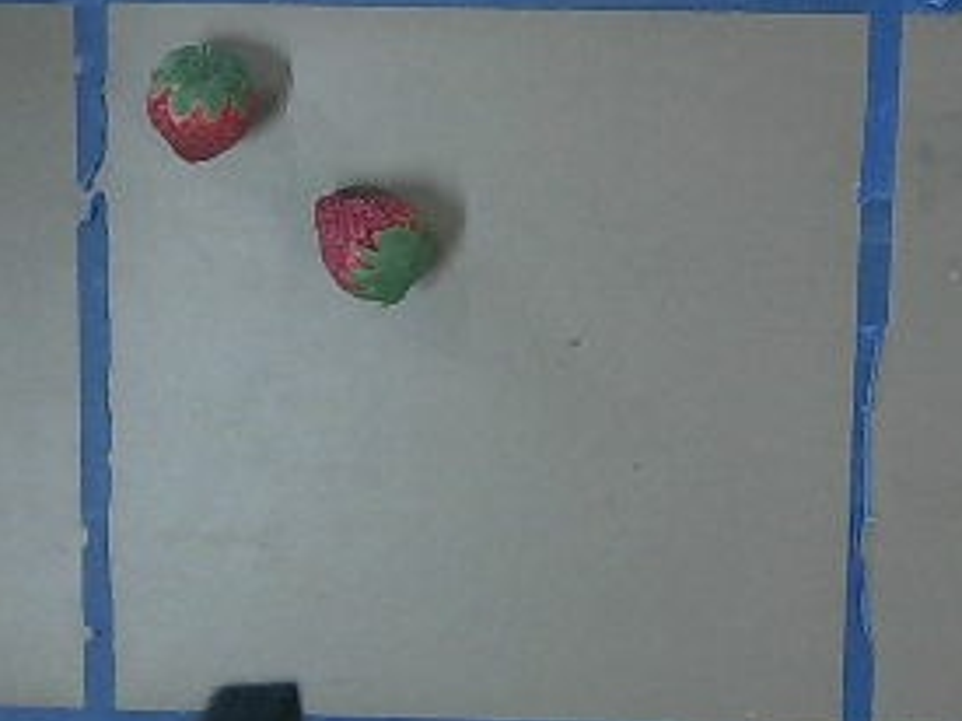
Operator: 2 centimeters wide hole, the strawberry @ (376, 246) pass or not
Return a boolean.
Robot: false
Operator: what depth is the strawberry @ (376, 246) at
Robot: It's about 47.2 centimeters away.
